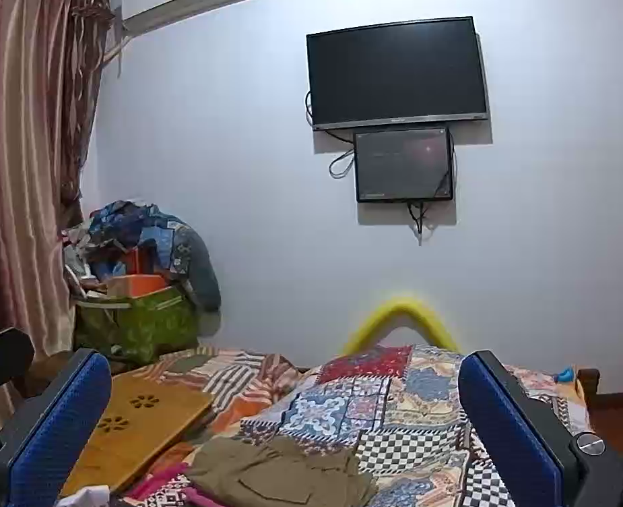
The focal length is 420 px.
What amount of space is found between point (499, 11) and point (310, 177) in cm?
113.6

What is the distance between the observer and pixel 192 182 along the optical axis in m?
2.003

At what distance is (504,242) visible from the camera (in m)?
1.587

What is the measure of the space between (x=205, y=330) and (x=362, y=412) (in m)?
1.413

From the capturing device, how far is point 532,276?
156.7 centimetres

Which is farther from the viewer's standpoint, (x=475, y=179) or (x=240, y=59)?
(x=240, y=59)

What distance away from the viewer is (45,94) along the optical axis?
5.705 feet

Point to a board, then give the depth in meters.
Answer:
(140, 434), 0.845 meters

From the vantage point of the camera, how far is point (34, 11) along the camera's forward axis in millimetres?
1583

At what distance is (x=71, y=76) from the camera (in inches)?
74.47

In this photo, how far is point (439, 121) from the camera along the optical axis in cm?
154.8

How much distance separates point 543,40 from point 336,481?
69.16 inches

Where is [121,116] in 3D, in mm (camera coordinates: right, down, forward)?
(-1075, -777, 2107)

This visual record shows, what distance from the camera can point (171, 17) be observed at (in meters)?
1.917

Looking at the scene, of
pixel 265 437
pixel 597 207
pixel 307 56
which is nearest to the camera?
pixel 265 437

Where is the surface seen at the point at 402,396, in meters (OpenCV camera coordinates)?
(0.202, 0.312, 0.863)

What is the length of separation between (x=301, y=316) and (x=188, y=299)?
58.0cm
